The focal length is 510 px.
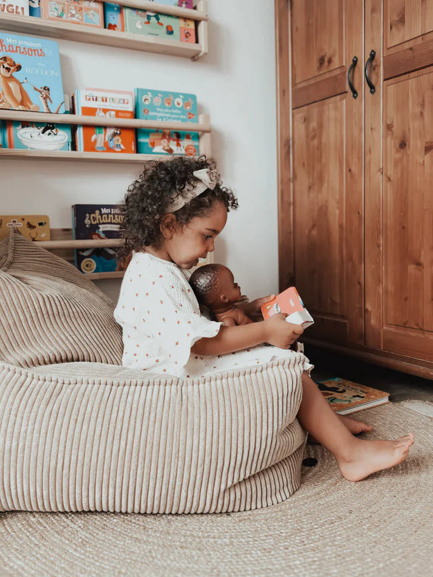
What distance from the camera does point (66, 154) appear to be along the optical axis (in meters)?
1.65

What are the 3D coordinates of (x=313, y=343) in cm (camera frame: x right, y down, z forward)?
(37, 21, 195)

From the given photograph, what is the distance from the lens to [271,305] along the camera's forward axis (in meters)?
1.28

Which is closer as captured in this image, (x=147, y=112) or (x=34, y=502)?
(x=34, y=502)

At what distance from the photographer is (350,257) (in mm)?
1772

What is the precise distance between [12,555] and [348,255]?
1.35 meters

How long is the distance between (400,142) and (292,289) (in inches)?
26.6

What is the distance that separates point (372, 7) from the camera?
1607mm

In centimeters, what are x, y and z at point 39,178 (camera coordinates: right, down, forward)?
(-61, -38, 171)

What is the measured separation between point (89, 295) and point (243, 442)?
0.57 m

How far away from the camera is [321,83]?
6.01ft

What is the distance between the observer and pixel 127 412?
93 centimetres

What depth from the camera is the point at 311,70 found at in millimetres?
1886

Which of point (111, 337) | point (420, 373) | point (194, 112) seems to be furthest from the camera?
point (194, 112)

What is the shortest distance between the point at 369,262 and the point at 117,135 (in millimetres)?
977

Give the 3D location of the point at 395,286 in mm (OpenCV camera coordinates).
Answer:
(568, -7, 1619)

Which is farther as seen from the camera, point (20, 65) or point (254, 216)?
point (254, 216)

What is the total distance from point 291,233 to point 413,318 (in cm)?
65

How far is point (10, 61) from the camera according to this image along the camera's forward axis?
1.56 meters

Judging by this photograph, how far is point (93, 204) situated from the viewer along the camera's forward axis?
70.2 inches

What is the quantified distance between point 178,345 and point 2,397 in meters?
0.35

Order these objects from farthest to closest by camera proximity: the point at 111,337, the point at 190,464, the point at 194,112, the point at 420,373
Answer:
the point at 194,112, the point at 420,373, the point at 111,337, the point at 190,464

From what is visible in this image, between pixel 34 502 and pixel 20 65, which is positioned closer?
pixel 34 502
